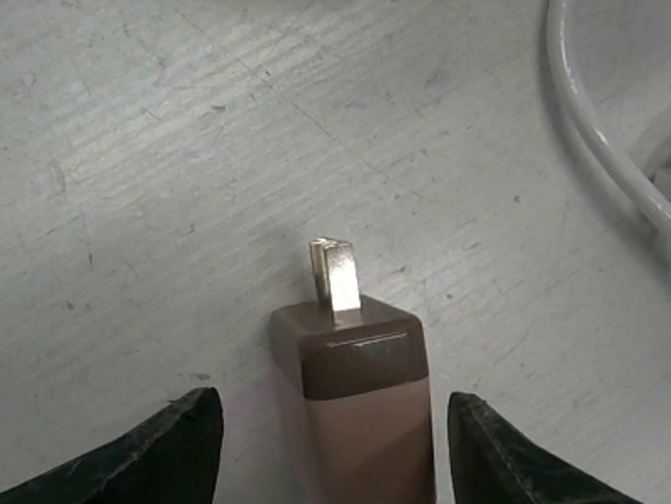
The gap between the jaw tips and the brown plug is about 0.9 in.
